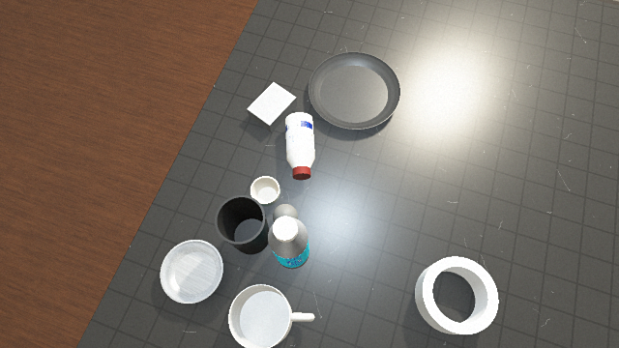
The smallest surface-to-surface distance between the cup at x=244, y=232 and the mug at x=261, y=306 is 0.053 m.
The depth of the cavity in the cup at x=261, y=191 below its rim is 0.030 m.
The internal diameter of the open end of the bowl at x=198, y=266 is 0.089 m.
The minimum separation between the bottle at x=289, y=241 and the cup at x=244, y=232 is 0.009 m.
